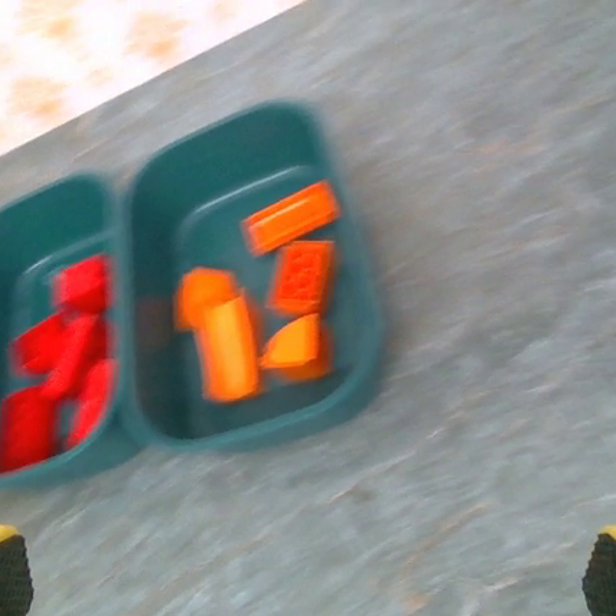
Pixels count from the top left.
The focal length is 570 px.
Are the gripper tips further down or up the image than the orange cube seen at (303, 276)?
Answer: down
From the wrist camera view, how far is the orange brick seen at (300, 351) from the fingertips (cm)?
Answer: 26 cm
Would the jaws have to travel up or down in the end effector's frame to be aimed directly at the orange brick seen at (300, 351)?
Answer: down
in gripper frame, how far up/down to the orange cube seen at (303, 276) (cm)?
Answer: down: 6 cm
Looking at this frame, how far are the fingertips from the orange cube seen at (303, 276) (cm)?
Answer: 30 cm
